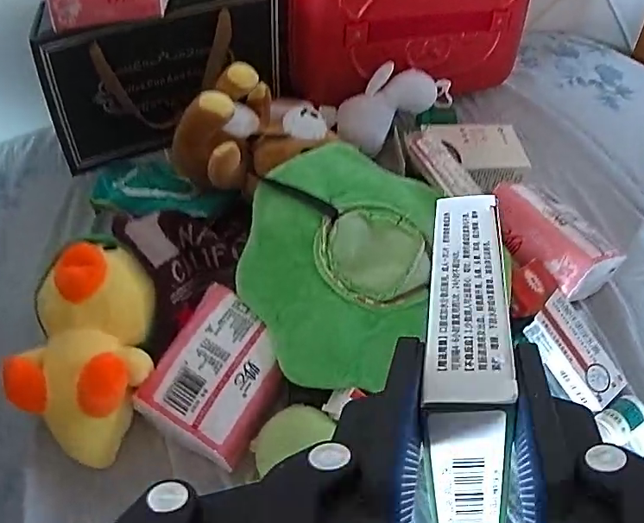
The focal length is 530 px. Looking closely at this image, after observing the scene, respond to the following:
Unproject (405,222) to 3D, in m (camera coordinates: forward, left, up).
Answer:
(0.417, -0.066, 0.031)

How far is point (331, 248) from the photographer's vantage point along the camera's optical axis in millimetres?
407

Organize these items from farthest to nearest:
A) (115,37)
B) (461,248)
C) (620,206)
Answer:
(620,206)
(115,37)
(461,248)

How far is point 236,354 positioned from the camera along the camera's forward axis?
0.373 meters

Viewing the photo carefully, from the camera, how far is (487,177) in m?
0.519

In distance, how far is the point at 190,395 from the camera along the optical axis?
1.160 ft

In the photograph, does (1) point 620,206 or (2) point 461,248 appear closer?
(2) point 461,248

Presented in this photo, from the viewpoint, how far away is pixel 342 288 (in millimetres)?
392

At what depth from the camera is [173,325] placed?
39.0 centimetres

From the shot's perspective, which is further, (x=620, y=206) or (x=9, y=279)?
(x=620, y=206)

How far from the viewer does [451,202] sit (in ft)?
0.529

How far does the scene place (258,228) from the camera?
41.3cm

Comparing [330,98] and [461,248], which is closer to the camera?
[461,248]

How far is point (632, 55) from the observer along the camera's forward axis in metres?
0.841

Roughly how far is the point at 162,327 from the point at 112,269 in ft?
0.189

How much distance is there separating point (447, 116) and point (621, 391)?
0.360 meters

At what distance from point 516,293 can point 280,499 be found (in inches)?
14.53

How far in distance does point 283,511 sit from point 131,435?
0.372 m

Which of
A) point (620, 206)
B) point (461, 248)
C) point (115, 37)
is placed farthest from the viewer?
point (620, 206)

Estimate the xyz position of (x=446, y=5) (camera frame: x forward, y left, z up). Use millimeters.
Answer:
(528, -127, 284)

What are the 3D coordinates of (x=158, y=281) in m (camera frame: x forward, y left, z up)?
(0.394, 0.127, -0.017)

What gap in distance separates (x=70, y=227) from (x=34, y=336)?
130 millimetres

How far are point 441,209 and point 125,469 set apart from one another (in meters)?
0.342
